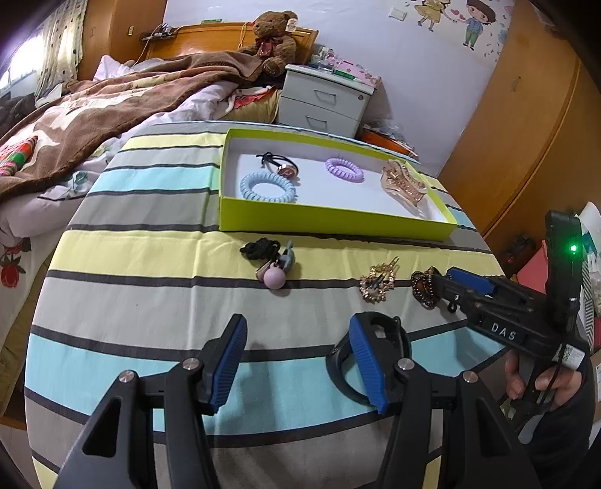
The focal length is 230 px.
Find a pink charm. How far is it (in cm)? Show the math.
Position in the image: (274, 277)
Edge pixels: (266, 286), (281, 269)
Apparent size = √((281 - 266)² + (286 - 269)²) = 23 px
Physical size ≈ 1.5 cm
Depth = focal length × physical size / apparent size = 230 × 1.5 / 23 = 15.0 cm
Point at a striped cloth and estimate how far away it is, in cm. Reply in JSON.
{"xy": [145, 279], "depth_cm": 13.8}
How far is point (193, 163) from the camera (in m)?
0.234
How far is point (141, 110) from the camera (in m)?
0.455
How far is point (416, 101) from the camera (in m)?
1.016
